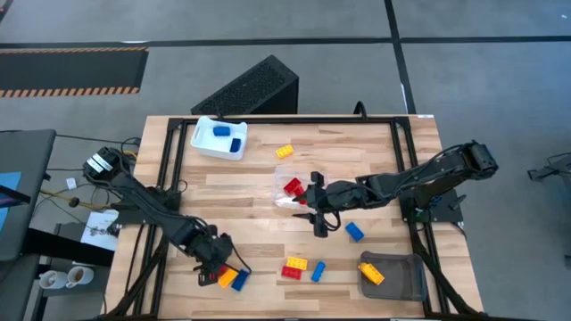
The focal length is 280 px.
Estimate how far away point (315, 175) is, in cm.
80.4
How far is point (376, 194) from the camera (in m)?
0.701
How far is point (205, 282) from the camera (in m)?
0.792
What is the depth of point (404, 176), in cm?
69.2
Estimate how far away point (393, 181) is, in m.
0.697
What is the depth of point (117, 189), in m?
0.642
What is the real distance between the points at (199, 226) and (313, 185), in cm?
32.6
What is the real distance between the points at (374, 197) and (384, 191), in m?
0.028
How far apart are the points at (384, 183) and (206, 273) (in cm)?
54.8
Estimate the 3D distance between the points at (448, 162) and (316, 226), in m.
0.354
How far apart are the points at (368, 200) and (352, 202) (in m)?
0.044
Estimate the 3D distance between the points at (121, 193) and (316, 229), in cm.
47.8
